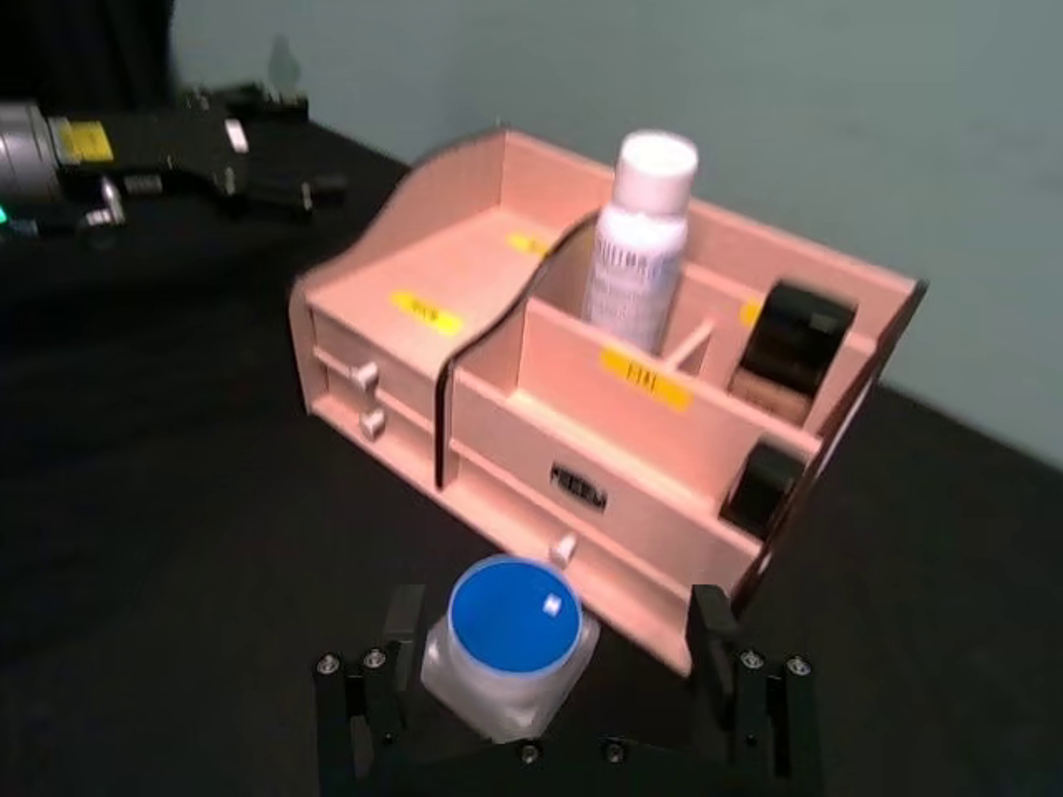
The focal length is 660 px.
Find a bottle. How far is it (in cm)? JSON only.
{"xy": [640, 236], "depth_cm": 29.5}
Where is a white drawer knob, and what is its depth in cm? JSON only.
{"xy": [371, 422], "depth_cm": 37.6}
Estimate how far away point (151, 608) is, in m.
0.304
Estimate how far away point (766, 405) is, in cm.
31.1
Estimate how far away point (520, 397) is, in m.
0.375
